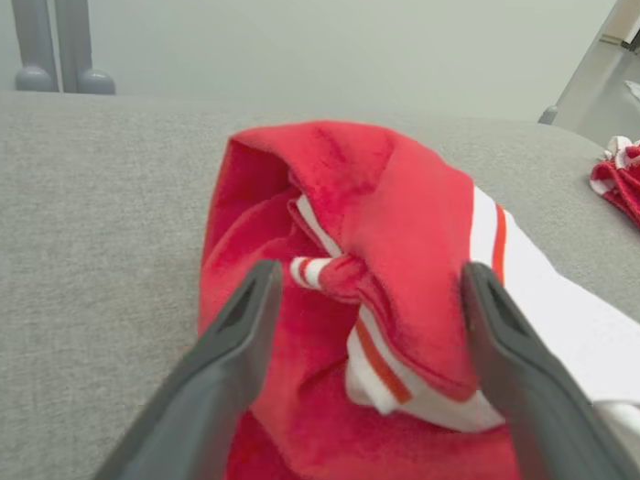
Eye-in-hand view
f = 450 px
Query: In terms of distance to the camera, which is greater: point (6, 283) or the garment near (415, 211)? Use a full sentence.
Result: Comparing how far point (6, 283) and the garment near (415, 211) are from the camera, the farther is point (6, 283).
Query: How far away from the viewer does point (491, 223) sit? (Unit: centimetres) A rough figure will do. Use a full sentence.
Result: The camera is separated from point (491, 223) by 13 centimetres.
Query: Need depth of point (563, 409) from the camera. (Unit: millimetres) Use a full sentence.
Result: Seen from the camera, point (563, 409) lies at a depth of 63 millimetres.
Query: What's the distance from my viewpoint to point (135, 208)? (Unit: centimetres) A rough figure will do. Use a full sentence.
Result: In this image, the depth of point (135, 208) is roughly 23 centimetres.
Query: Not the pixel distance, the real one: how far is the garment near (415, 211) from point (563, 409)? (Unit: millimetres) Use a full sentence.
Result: The 3D distance between the garment near (415, 211) and point (563, 409) comes to 63 millimetres.
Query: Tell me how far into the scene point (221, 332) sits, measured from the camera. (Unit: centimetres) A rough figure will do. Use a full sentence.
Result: The camera sees point (221, 332) at a depth of 8 centimetres.
